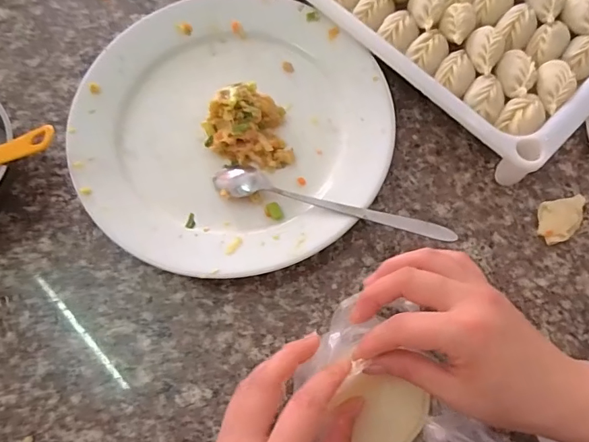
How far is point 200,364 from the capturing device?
321 millimetres

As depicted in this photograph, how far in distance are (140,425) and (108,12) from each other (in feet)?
1.193

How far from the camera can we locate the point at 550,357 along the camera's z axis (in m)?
0.231

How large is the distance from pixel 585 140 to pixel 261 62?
279 millimetres

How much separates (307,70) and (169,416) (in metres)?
0.292

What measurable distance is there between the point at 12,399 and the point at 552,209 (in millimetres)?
419

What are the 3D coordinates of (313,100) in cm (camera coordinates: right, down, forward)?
(1.7, -9.8, 38.4)

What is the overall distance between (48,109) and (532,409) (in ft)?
1.402

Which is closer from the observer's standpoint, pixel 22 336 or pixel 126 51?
pixel 22 336

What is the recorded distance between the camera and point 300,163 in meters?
0.362

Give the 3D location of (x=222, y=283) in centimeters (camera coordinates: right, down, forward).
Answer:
(-5.3, 4.9, 34.0)

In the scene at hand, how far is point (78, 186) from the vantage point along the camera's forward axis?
348 millimetres

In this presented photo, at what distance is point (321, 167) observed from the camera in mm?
357

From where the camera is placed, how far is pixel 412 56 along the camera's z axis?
14.27 inches

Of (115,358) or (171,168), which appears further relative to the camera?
(171,168)

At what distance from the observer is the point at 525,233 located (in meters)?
0.341

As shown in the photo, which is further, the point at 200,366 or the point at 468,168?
the point at 468,168

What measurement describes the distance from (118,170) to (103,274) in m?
0.081

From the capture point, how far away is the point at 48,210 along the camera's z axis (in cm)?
37.2

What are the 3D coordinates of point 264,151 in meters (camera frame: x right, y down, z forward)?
(-0.022, -0.052, 0.359)

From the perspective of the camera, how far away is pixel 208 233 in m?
0.340
